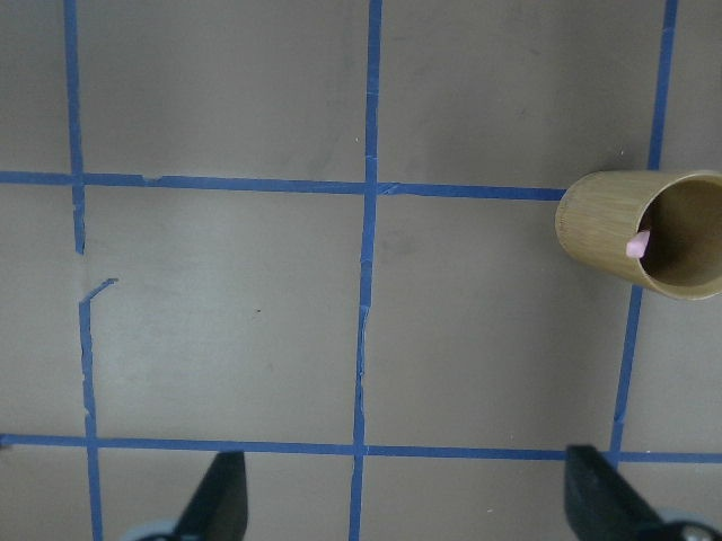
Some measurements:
camera-to-point at x=685, y=351 distance: 47.1 cm
distance camera to the point at x=499, y=507: 49.6 cm
lens-to-point at x=628, y=435 distance: 48.5 cm
sensor-to-point at x=393, y=47 distance: 42.2 cm
viewer distance to the point at x=656, y=108: 43.3 cm
the point at x=320, y=80 depth from viewpoint: 42.6 cm
the point at x=492, y=160 range from camera: 43.9 cm
